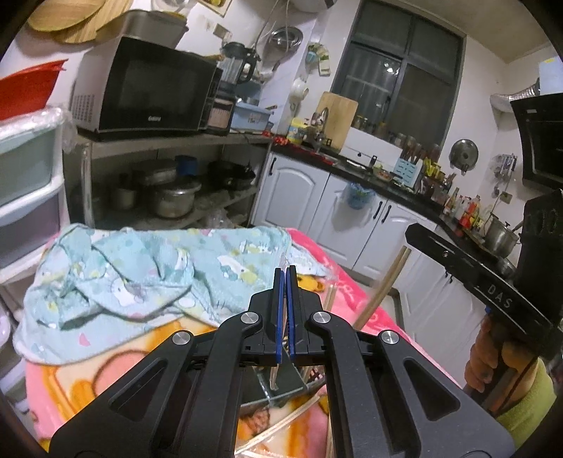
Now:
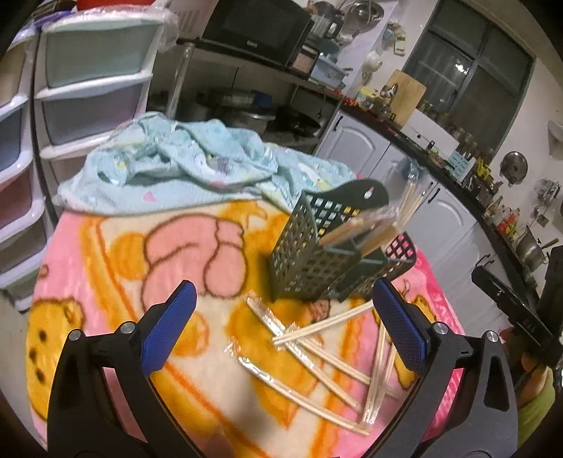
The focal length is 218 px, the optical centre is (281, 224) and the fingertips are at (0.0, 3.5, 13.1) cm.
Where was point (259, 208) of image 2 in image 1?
[182, 329]
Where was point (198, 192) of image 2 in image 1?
[122, 327]
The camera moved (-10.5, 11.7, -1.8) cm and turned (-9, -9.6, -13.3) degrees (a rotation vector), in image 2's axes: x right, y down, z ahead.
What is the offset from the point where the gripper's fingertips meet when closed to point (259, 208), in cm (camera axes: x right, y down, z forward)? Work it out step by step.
Match in image 1: (182, 329)
Lens distortion: too large to triangulate
Depth by eye ≈ 37.8 cm
Right of the camera = (x - centre x) × depth / focal length = (259 - 281) × 37.8 / 218 = -3.8 cm
Down from the camera = (y - centre y) × depth / focal length = (208 - 224) × 37.8 / 218 = -2.8 cm
From the fingertips = (right, down, depth) - fingertips = (-3.8, -2.8, 37.8) - (0.0, 3.5, 13.1) = (-3.8, -6.3, 24.7) cm
Would the fingertips close on that exact spot? no
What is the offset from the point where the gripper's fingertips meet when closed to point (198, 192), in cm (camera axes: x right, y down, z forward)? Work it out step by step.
Match in image 1: (122, 327)
Lens distortion: too large to triangulate
Depth by eye ≈ 33.4 cm
Right of the camera ≈ -13.5 cm
Down from the camera ≈ -5.2 cm
From the fingertips = (right, down, depth) - fingertips = (-13.5, -5.2, 33.4) - (0.0, 3.5, 13.1) = (-13.5, -8.7, 20.3) cm
Would the fingertips close on that exact spot? no
